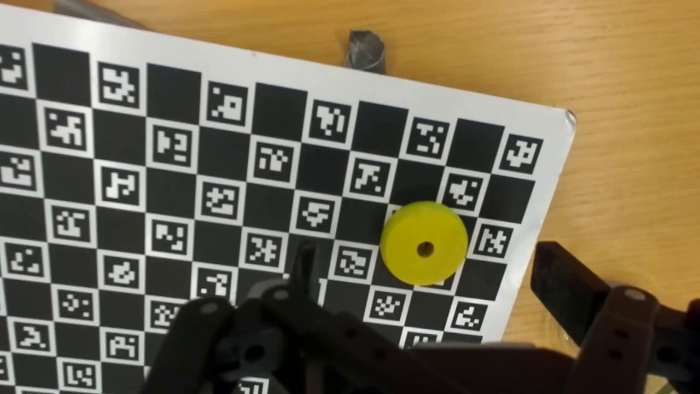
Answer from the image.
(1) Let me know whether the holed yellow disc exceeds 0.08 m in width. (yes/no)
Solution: no
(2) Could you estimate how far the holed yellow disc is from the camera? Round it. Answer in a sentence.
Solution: From the lens, the holed yellow disc is about 0.17 m away.
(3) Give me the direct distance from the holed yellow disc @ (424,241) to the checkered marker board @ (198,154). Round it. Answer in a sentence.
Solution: distance from the holed yellow disc @ (424,241) to the checkered marker board @ (198,154) is roughly 0.10 m
